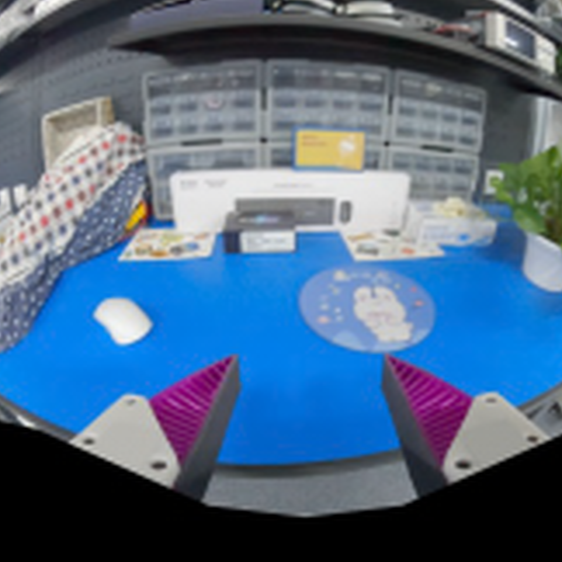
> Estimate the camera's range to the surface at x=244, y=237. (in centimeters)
58.1 centimeters.
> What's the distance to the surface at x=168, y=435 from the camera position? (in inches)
3.5 inches.
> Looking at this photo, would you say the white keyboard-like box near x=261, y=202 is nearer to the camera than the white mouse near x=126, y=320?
No.
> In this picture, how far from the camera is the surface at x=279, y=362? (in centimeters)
37.5 centimeters.
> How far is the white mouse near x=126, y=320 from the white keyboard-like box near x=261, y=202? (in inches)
14.9 inches.
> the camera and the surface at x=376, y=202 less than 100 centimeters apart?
Yes.
